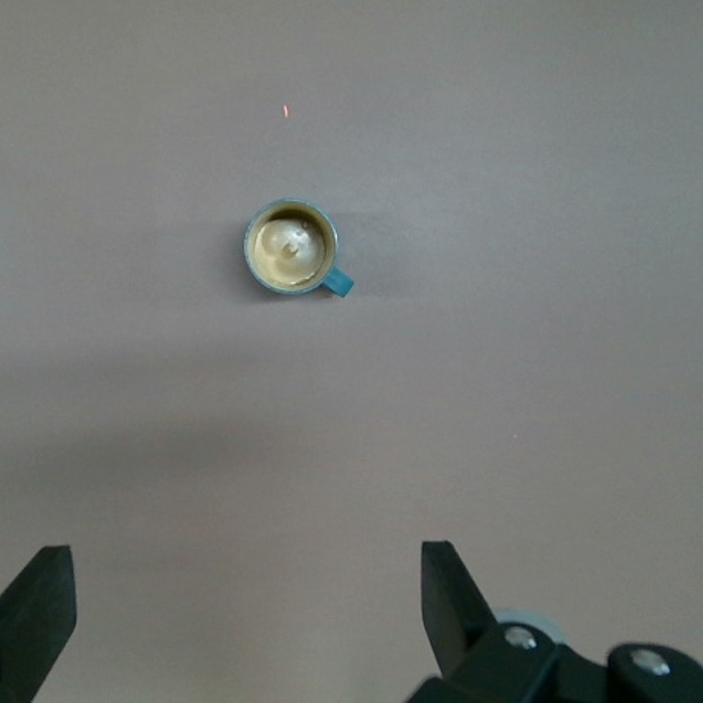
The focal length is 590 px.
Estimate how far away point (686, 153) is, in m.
0.60
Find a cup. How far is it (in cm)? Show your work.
Location: (292, 238)
Opposite edges: (244, 244), (337, 248)
Size in pixels = sqrt((337 - 244)^2 + (248 - 244)^2) = 93 px
Physical size: about 9.0 cm
Depth = focal length * physical size / size in pixels = 590 * 9.0 / 93 = 57.1 cm
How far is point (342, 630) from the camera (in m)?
0.66
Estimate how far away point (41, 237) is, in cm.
60.9
